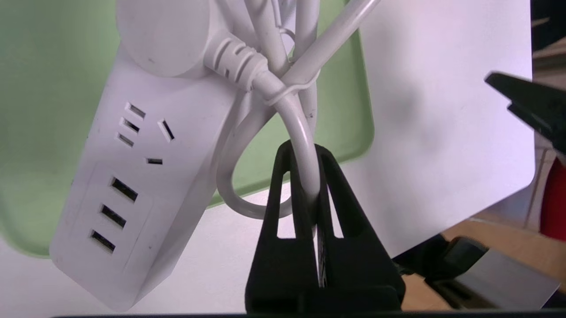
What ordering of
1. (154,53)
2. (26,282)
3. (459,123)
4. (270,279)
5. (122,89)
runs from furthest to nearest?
(459,123) > (26,282) > (122,89) > (154,53) > (270,279)

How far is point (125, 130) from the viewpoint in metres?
0.156

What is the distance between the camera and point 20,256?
0.783 feet

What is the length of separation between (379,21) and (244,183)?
27.1cm

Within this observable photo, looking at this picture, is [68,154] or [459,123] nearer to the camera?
[68,154]

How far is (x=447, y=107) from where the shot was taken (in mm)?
434

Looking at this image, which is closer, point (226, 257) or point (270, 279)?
point (270, 279)

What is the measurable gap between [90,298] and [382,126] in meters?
0.381

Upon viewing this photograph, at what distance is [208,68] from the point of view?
13.3 centimetres

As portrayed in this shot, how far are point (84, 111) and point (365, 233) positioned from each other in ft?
0.842

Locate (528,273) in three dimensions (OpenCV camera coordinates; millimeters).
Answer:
(304, 140, 349)

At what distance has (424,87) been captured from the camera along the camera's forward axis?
1.347 ft

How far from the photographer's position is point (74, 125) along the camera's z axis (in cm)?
24.5

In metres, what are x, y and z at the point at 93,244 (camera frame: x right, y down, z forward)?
(-0.106, 0.047, 0.158)

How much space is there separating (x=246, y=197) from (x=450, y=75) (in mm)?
361

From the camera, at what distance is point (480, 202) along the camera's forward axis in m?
0.486

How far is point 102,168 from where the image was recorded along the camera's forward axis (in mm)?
165

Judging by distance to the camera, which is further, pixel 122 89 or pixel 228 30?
pixel 122 89

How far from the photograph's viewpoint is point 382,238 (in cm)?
40.3

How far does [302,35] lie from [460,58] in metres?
0.413

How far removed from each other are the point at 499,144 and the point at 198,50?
559 millimetres

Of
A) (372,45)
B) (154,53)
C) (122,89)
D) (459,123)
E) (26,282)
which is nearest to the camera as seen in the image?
(154,53)

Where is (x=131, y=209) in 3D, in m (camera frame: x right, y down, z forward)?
(-0.088, 0.029, 0.166)
